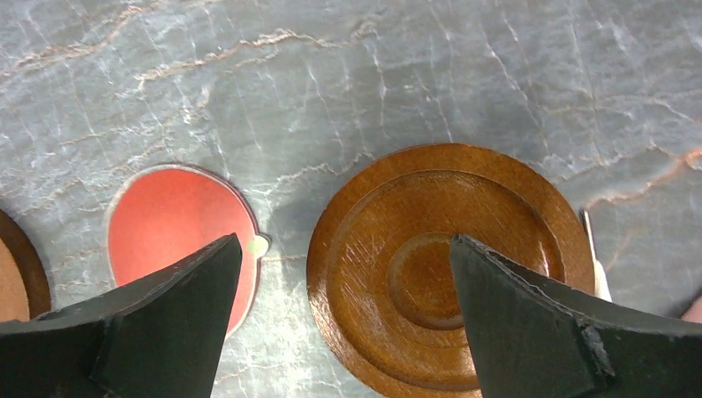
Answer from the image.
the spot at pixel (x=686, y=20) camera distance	13.4 centimetres
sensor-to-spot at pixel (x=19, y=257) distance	18.6 centimetres
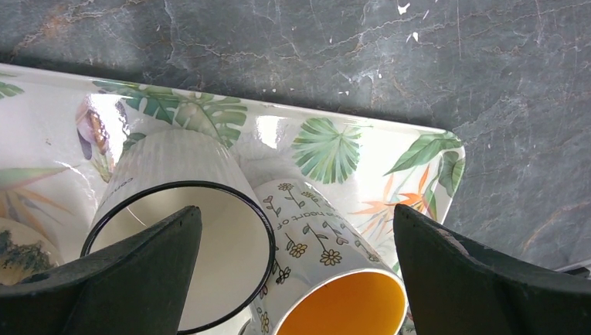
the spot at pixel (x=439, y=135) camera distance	30.3 centimetres
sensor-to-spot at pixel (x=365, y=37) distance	25.4 centimetres
